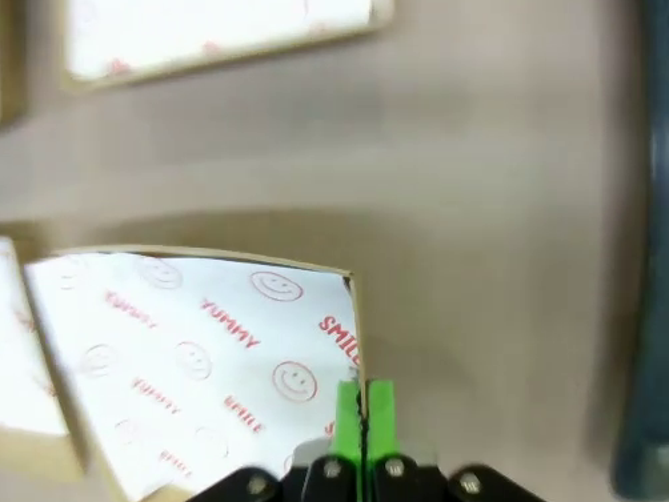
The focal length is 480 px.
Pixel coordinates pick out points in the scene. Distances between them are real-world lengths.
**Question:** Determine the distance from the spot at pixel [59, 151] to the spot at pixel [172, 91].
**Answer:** Roughly 0.070 m

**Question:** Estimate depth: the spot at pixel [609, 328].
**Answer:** Roughly 0.188 m

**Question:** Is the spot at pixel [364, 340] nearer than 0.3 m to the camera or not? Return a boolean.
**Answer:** True

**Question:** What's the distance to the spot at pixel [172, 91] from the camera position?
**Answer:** Roughly 0.191 m

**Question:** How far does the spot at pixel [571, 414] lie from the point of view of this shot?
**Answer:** Roughly 0.202 m

